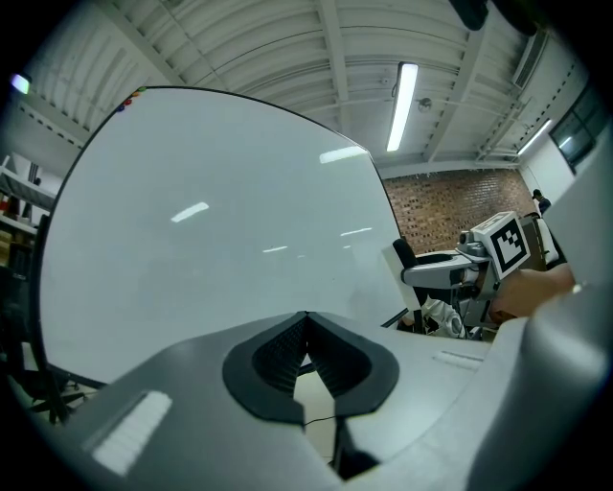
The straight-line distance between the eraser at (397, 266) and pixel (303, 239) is 22 centimeters.
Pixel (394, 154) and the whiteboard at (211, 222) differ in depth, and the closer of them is the whiteboard at (211, 222).
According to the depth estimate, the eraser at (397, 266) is 19 centimeters from the camera.
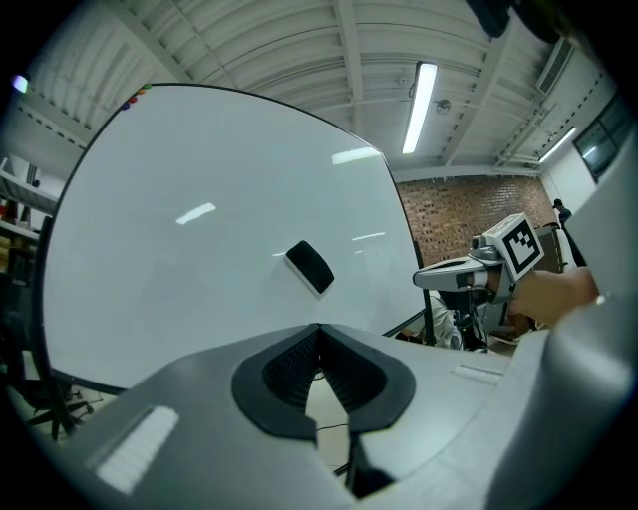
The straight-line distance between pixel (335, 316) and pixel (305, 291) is 10 centimeters.
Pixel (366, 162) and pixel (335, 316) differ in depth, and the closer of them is pixel (335, 316).
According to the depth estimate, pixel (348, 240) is 43 centimeters from the camera.
